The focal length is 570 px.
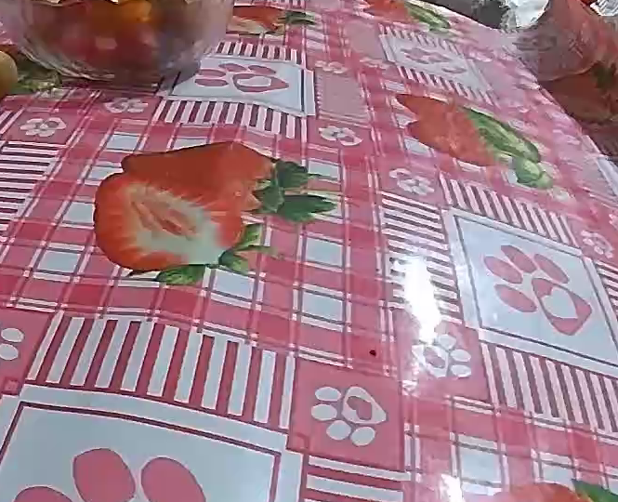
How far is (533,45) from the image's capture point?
1.633 ft

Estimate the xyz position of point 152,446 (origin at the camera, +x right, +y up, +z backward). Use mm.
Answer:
(-35, -44, -121)

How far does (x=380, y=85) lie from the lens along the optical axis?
32.8cm

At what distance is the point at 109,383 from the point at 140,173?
0.098 m

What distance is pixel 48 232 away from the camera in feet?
0.564

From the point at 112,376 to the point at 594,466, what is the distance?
14.2 cm

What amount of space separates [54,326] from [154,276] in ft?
0.111

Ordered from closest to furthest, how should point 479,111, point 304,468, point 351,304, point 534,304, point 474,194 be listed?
point 304,468 → point 351,304 → point 534,304 → point 474,194 → point 479,111

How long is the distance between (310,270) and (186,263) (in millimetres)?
39

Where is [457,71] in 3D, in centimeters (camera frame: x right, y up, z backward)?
(11.2, 13.2, -39.3)

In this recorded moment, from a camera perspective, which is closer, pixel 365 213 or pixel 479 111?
pixel 365 213

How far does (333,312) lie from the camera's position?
0.169 m

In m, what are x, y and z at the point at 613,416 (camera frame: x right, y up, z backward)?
(0.106, -0.045, -0.168)

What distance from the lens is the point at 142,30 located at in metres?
0.251

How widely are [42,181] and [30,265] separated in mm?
48

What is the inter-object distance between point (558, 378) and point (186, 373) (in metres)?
0.120

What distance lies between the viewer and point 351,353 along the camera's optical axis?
0.158 metres

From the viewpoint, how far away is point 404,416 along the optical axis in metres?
0.146

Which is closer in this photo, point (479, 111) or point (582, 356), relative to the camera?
point (582, 356)

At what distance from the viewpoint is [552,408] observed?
0.163 meters

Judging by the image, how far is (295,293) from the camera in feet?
0.564

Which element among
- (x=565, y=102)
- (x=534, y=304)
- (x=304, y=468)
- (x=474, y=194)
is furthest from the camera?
(x=565, y=102)

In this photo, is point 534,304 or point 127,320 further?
point 534,304
